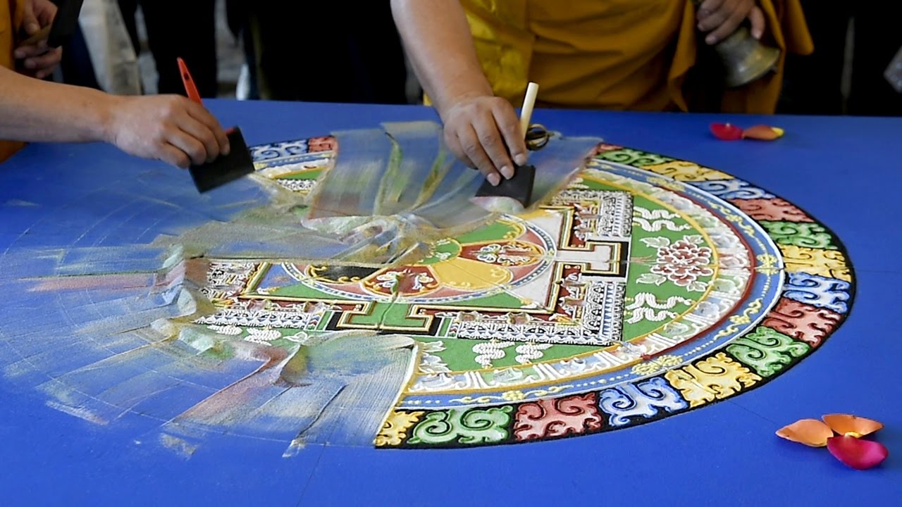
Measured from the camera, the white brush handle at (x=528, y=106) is 1.80 m away.
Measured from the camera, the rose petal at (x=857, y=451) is 1.32 m away.
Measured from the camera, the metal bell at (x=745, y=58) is 2.07 m away.
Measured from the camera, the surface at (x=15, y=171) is 1.94 m away.
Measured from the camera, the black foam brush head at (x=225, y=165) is 1.84 m away.
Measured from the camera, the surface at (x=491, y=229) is 1.75 m away.
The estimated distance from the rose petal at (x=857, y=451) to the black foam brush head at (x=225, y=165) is 0.84 m.
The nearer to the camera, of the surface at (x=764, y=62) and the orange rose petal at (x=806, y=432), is the orange rose petal at (x=806, y=432).
